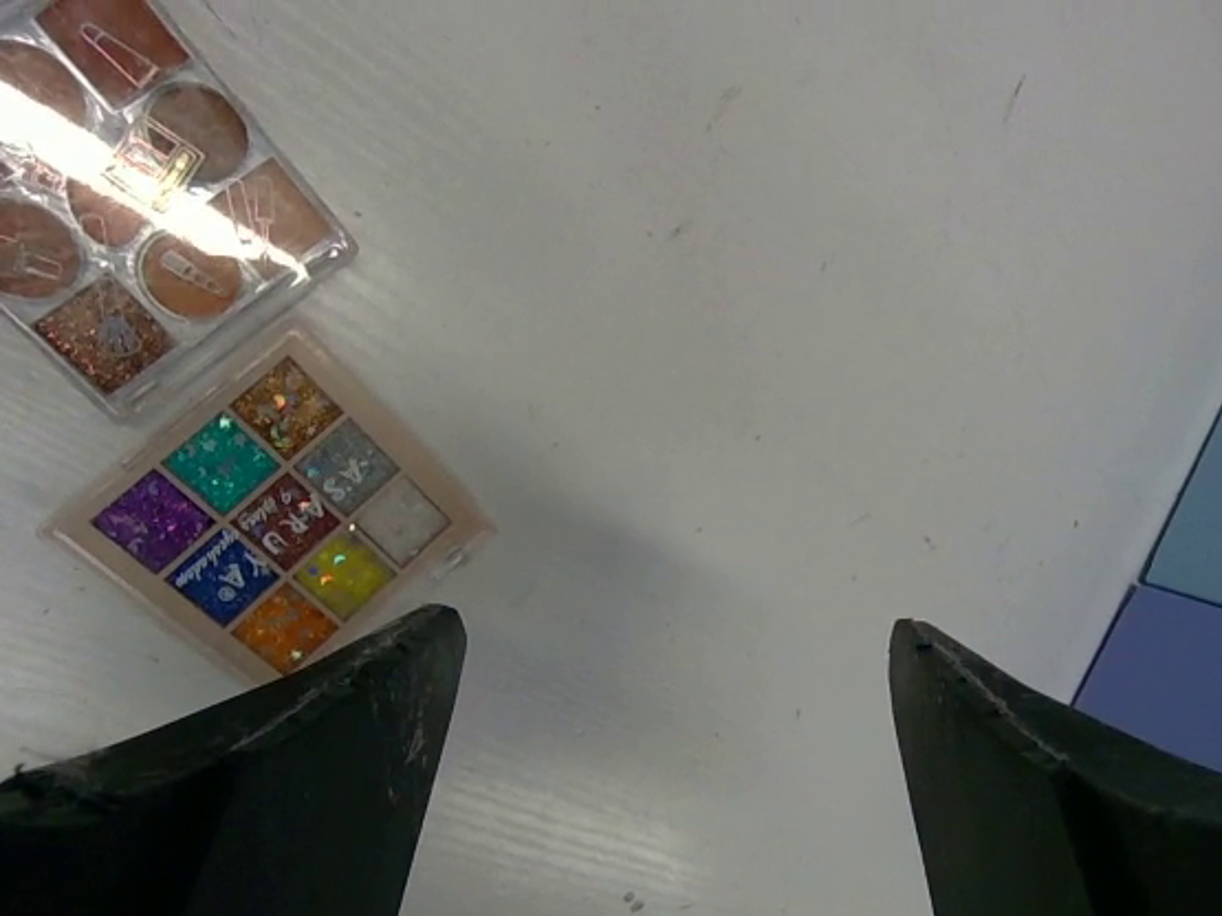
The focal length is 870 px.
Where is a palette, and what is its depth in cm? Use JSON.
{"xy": [271, 518], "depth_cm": 20.5}
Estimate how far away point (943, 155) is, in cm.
27.7
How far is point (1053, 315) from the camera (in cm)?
31.6
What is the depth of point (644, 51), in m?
0.23
